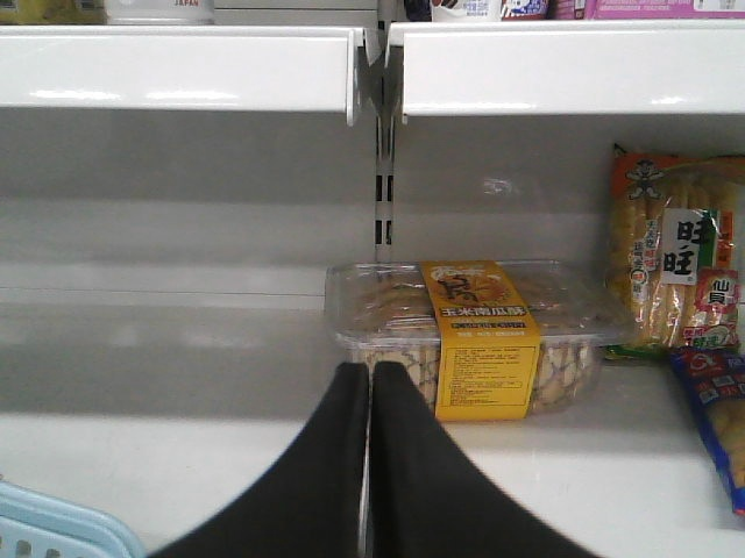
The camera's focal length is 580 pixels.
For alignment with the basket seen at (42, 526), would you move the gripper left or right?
left
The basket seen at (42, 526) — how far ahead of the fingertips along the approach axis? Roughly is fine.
14 centimetres
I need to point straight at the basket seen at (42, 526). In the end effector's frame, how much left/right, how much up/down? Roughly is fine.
17 centimetres left, then 17 centimetres down
